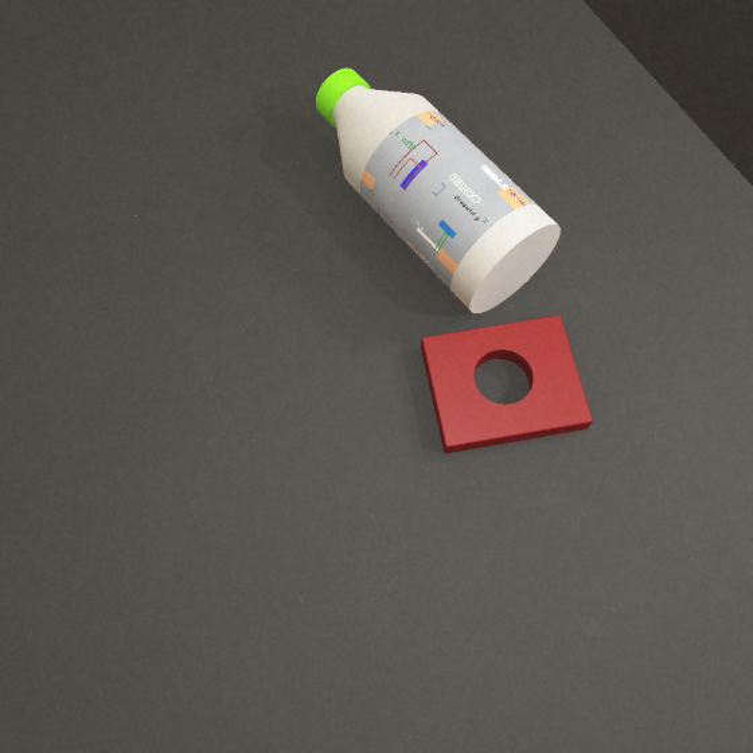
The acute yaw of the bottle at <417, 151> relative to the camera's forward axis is 38°.
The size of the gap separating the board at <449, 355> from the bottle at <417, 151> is 0.3 inches.
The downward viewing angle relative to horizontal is 67°.
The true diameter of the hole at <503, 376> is 1.2 inches.
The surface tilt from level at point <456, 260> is 61°.
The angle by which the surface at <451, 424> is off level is 0°.
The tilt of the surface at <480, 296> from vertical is 1°.
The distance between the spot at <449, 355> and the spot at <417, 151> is 4.1 inches.
